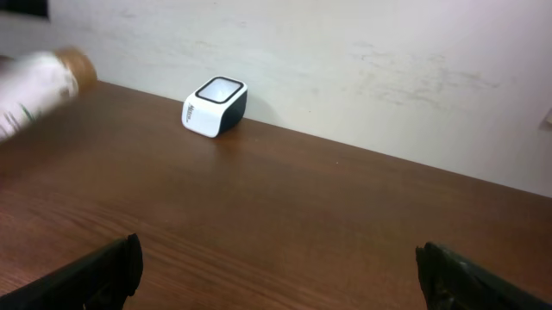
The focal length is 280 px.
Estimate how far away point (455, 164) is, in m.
0.586
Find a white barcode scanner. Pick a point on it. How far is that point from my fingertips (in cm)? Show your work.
Where the fingertips would meet: at (272, 256), depth ~ 9.5 cm
White barcode scanner: at (213, 110), depth ~ 52.6 cm
Forward = object depth - fingertip depth = 52.6 - 9.5 = 43.1 cm
Right of the fingertips ~ -11.2 cm
Down from the fingertips ~ -11.6 cm
Straight-line distance = sqrt(forward**2 + right**2 + down**2) = sqrt(43.1**2 + (-11.2)**2 + (-11.6)**2) = 46.0 cm
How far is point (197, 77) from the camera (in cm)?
65.9
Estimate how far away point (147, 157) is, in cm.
45.4
